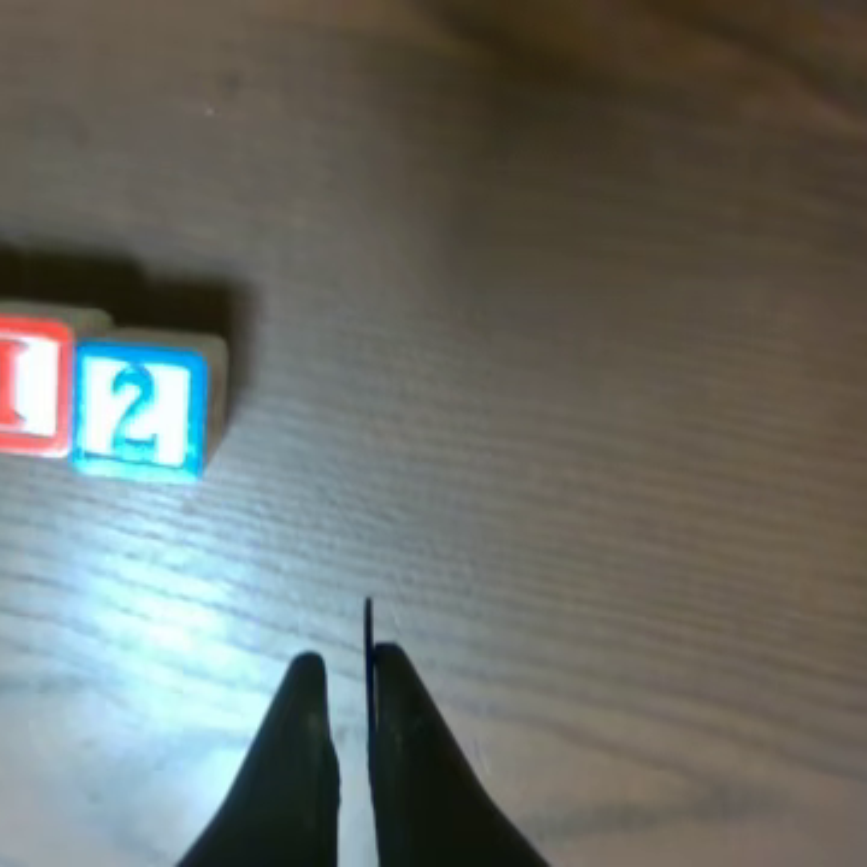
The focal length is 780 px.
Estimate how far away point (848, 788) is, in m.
0.22
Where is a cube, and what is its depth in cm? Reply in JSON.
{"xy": [8, 369], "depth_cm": 17.1}
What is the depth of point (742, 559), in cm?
20.9
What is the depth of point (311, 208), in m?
0.19
